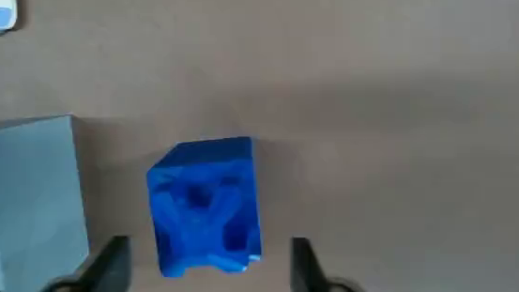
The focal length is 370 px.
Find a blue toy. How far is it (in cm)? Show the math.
Location: (204, 205)
Edges: (150, 213), (259, 202)
Size in pixels = √((259 - 150)² + (213 - 202)²) = 110 px
Real size ≈ 4.4 cm
Distance = focal length · real size / size in pixels = 370 · 4.4 / 110 = 14.8 cm
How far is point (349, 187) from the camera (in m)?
0.222
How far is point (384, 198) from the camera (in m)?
0.223
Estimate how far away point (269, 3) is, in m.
0.208
